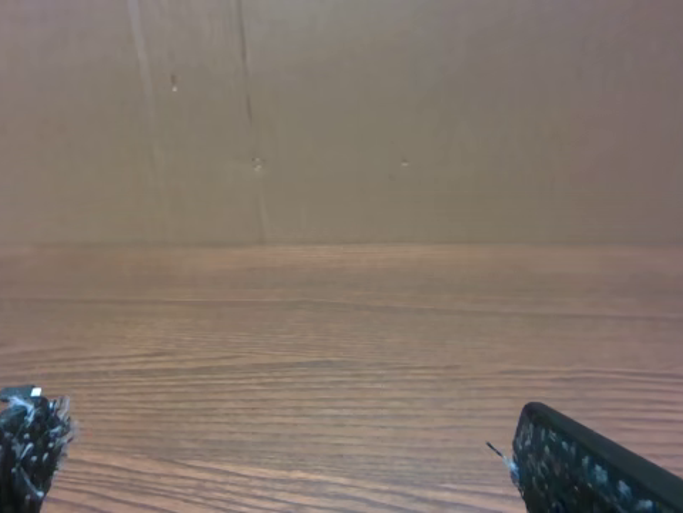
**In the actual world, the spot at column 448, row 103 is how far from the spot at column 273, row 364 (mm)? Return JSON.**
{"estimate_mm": 363}

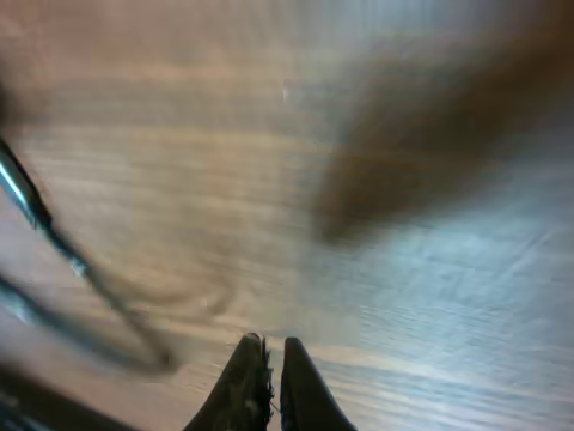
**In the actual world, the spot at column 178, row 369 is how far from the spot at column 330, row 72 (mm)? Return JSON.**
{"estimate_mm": 185}

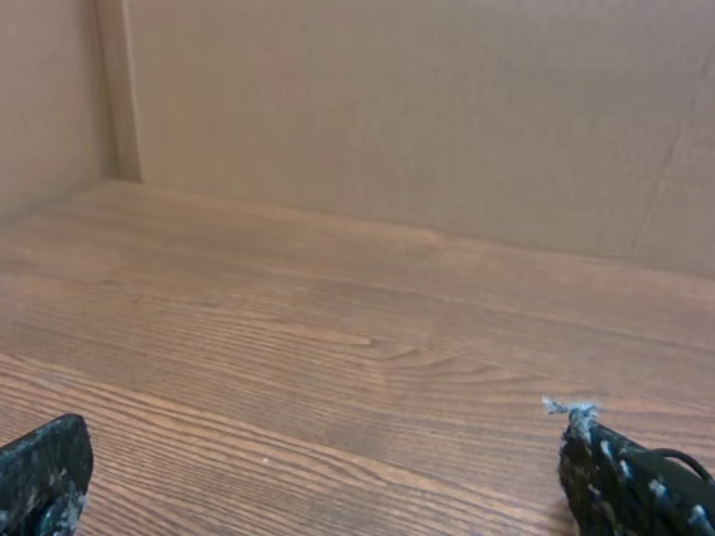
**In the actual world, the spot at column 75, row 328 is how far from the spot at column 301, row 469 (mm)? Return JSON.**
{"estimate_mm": 237}

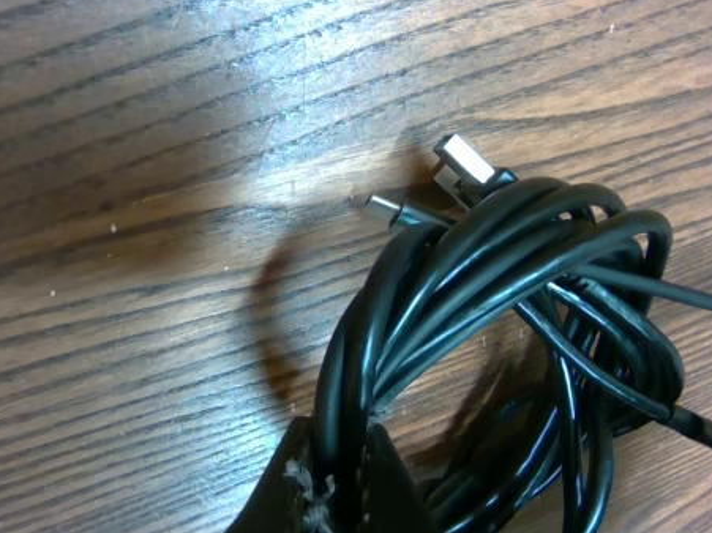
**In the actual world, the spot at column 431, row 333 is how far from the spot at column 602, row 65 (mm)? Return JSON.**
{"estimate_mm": 95}

